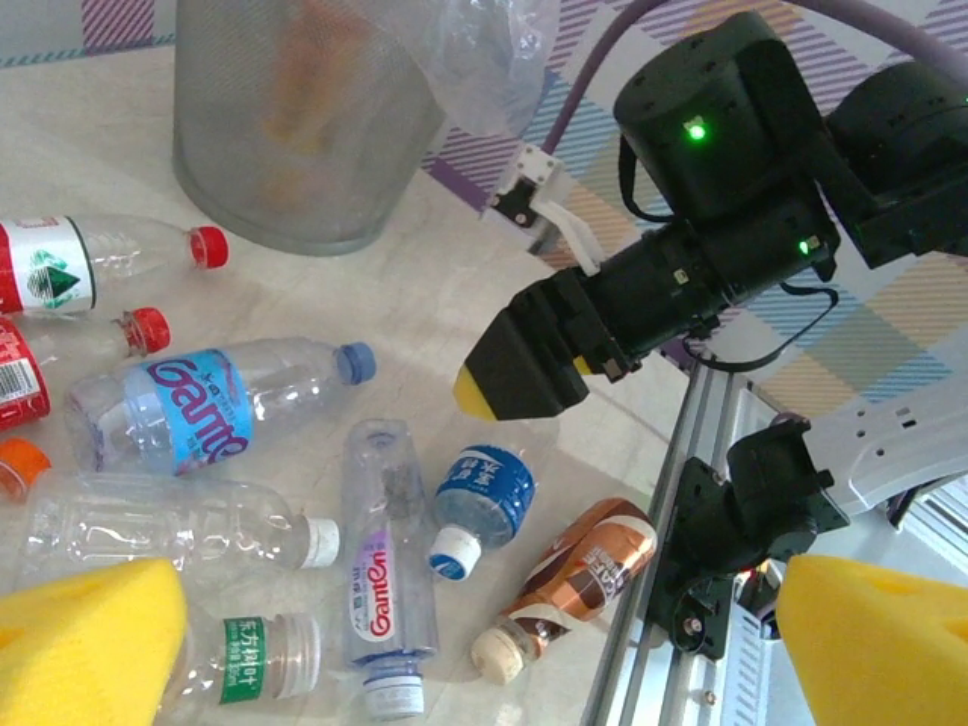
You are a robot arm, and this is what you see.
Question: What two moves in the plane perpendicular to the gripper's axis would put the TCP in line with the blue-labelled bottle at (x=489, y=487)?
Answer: right 0.9 centimetres, then down 17.9 centimetres

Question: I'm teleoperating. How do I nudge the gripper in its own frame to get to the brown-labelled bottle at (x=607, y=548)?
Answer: right 9.3 centimetres, then down 22.9 centimetres, then forward 25.3 centimetres

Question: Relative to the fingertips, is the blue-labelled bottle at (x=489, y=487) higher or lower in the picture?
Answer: higher

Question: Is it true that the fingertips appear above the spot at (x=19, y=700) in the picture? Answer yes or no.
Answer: yes

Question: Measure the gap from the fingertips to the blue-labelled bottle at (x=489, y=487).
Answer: about 31.3 centimetres

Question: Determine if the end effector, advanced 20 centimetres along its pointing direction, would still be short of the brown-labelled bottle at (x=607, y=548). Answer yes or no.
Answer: yes

